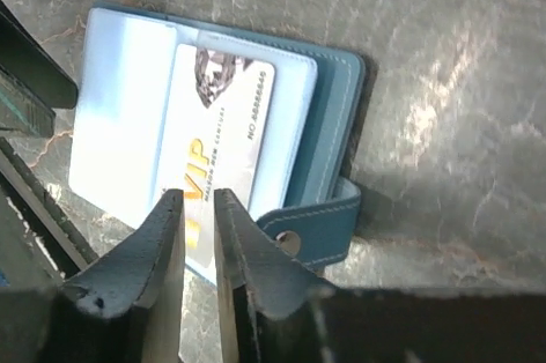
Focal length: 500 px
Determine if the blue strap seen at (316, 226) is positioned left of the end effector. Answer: Nope.
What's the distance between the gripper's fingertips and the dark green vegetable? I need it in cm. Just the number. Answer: No dark green vegetable in view.
